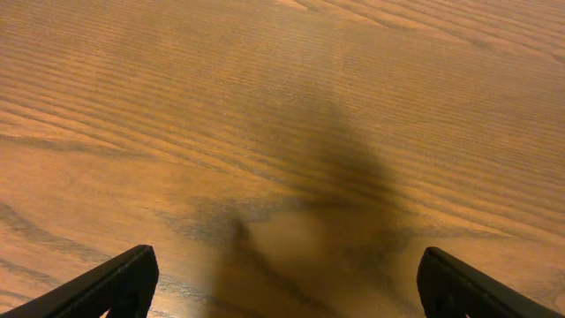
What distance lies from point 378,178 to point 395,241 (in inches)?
1.72

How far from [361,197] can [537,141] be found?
0.521 feet

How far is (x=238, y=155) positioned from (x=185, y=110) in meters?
0.06

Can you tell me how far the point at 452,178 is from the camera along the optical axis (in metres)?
0.21

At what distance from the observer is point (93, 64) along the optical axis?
0.22 m

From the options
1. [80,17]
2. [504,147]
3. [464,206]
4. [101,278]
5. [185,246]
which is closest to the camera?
[101,278]

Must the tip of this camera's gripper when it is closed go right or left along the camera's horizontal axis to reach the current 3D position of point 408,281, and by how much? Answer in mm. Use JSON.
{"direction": "right", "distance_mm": 77}

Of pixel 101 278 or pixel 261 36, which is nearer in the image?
pixel 101 278

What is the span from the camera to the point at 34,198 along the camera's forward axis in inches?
7.01

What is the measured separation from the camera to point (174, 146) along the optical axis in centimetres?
20.1

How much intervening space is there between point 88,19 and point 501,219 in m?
0.36

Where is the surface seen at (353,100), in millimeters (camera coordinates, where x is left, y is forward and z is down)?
(-55, 230, -48)

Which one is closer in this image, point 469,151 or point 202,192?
point 202,192

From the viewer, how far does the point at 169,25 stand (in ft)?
0.81

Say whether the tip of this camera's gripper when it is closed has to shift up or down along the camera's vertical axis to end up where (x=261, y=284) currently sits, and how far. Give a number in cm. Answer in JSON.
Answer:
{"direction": "down", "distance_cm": 4.0}

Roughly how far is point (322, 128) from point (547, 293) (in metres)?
0.18

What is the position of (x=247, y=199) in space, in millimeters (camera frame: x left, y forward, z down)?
(25, 189, 26)

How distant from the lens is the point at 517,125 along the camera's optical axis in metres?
0.23

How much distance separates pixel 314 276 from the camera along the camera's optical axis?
0.17m

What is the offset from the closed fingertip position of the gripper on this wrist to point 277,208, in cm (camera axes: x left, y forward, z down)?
(0.4, 9.3, -0.2)

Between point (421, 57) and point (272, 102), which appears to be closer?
point (272, 102)

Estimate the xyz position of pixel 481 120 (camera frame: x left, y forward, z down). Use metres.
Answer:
(-0.161, 0.232, -0.032)

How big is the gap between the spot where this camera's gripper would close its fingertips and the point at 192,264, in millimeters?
97

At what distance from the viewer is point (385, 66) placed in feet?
0.82

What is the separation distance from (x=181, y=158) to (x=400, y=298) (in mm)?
166

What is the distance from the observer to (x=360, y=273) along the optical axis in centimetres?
17.5

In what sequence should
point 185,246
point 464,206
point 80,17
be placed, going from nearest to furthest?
point 185,246
point 464,206
point 80,17
